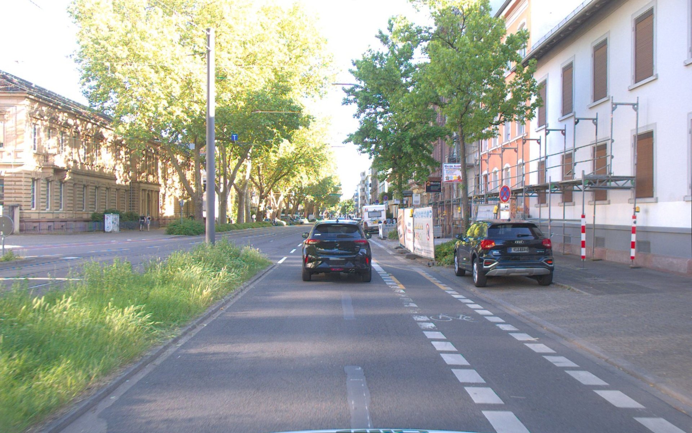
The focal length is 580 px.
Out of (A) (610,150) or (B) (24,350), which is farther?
(A) (610,150)

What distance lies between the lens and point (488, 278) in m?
13.5

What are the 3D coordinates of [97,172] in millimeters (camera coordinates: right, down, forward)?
(-25142, -3835, 57563)

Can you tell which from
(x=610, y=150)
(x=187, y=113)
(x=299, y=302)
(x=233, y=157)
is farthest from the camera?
(x=233, y=157)

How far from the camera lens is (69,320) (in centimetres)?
603

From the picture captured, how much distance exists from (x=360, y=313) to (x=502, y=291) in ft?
15.4

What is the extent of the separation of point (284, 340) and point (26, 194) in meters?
43.9

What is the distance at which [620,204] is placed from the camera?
59.3 ft

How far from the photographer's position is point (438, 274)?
16723mm

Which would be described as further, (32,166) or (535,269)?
(32,166)

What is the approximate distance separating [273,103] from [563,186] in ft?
106

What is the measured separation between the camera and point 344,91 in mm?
40608

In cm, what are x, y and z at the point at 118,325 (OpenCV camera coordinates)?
(-241, 111, 602)

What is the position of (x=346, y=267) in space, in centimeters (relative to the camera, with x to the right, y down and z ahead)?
(-11, 119, 1333)

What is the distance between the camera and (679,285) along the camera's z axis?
12.7 meters

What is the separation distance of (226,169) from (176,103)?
17.5 metres

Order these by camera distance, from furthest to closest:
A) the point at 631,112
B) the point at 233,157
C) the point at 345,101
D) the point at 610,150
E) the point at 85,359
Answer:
the point at 233,157 → the point at 345,101 → the point at 610,150 → the point at 631,112 → the point at 85,359

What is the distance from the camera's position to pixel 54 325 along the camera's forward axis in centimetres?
616

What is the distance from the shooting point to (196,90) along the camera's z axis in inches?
1875

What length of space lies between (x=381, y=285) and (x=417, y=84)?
989 centimetres

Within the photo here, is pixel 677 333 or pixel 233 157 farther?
pixel 233 157

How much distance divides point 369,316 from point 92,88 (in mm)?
45543

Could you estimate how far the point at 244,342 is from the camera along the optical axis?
23.4 feet
